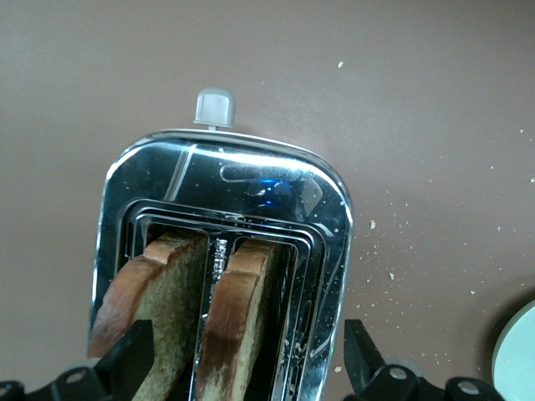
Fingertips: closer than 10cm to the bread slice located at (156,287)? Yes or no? Yes
